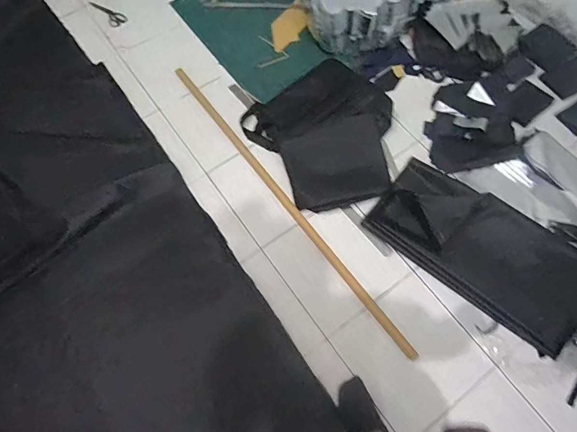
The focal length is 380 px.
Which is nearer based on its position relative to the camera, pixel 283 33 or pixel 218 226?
pixel 218 226

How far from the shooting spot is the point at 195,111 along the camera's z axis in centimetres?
167.0

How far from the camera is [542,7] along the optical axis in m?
1.723

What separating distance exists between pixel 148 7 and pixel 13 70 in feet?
2.233

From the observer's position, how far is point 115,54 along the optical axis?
5.875 feet

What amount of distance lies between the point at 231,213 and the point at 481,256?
0.941 m

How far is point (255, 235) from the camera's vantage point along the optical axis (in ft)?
4.770

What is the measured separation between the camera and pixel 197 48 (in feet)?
5.919

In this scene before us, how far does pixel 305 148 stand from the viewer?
154.8cm

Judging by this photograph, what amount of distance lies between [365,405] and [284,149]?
973 millimetres

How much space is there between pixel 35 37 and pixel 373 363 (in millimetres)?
2072

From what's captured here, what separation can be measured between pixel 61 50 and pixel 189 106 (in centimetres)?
70.8

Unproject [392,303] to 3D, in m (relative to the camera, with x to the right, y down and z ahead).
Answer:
(0.366, 0.306, 1.325)

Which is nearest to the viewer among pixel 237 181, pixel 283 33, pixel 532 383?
pixel 532 383

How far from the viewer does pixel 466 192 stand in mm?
1424

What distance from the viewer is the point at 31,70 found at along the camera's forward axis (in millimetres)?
1776

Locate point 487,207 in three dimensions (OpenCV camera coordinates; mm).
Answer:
(731, -31, 1379)

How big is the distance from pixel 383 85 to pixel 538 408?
1.308 m

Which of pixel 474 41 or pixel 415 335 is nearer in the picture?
pixel 415 335

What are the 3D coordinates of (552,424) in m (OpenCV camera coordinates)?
(0.822, 0.649, 1.165)

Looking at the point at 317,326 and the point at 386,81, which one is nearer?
the point at 317,326

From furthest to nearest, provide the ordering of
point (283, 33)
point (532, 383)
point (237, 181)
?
point (283, 33) → point (237, 181) → point (532, 383)

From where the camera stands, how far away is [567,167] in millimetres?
1494
